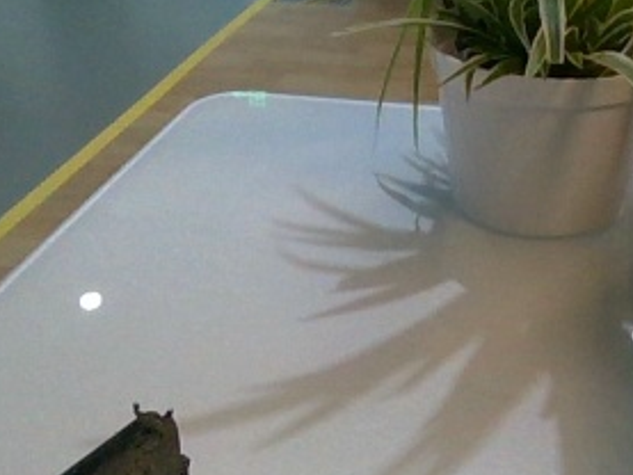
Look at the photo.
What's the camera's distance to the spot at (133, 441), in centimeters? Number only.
9.4
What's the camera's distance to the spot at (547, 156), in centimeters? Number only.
60.8
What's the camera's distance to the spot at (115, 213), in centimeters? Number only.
73.1
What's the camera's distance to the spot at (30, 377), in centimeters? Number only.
56.4
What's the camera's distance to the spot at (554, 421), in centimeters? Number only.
49.0
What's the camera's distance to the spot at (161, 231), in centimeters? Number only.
70.2
